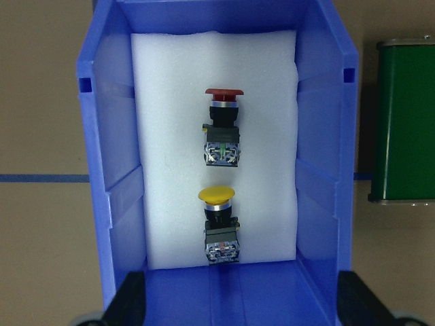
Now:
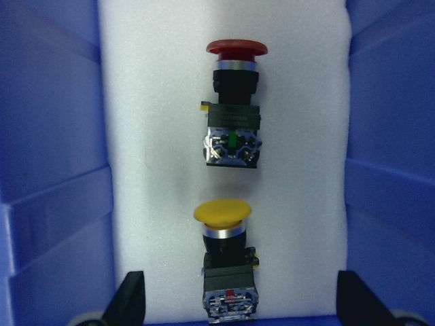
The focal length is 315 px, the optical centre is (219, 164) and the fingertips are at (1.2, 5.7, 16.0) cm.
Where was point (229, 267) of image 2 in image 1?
[221, 228]
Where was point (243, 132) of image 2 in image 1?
[229, 144]
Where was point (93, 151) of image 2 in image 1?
[133, 157]
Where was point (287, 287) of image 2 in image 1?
[259, 241]
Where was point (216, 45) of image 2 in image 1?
[211, 92]
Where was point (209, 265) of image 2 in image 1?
[209, 227]
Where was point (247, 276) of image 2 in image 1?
[232, 234]
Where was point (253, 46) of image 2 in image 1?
[234, 93]
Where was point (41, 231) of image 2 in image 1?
[119, 207]
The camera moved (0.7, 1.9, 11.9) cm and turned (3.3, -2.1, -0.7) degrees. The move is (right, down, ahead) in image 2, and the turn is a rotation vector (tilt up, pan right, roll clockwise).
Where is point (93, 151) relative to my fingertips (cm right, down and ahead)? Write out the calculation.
In image 1: (133, 157)
Lens distortion: small
With the camera's turn undone = (133, 157) rotated by (-3.3, 2.1, 0.7) degrees = (145, 174)
Shift in x = 145 - 93 = 52 px
Pixels from centre = 145 - 219 = -74 px
Depth = (focal length * move right - pixels from centre * move ahead) / shift = (315 * 0.7 - (-74) * 11.9) / 52 = (220.5 - (-880.6)) / 52 = 1101.1 / 52 = 21.2 cm
Right of the camera = (x - centre x) * depth / focal length = (93 - 219) * 21.2 / 315 = -8.5 cm
Down from the camera = (y - centre y) * depth / focal length = (151 - 164) * 21.2 / 315 = -0.9 cm
Offset = (right, down, depth) - fingertips = (-8.5, -0.9, 21.2) - (1.2, 5.7, 16.0) = (-9.7, -6.6, 5.2) cm
Is that point where the fingertips would close? no
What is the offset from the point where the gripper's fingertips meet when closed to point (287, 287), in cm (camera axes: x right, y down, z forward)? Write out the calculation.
In image 1: (259, 241)
Lens distortion: small
With the camera's turn undone = (259, 241) rotated by (-3.3, 2.1, 0.7) degrees = (270, 262)
Shift in y = 262 - 287 = -25 px
Pixels from centre = 262 - 164 = 98 px
Depth = (focal length * move down - pixels from centre * move ahead) / shift = (315 * 1.9 - 98 * 11.9) / (-25) = (598.5 - 1166.2) / (-25) = -567.7 / (-25) = 22.7 cm
Right of the camera = (x - centre x) * depth / focal length = (287 - 219) * 22.7 / 315 = 4.9 cm
Down from the camera = (y - centre y) * depth / focal length = (287 - 164) * 22.7 / 315 = 8.9 cm
Offset = (right, down, depth) - fingertips = (4.9, 8.9, 22.7) - (1.2, 5.7, 16.0) = (3.7, 3.2, 6.7) cm
Is that point where the fingertips would close? no
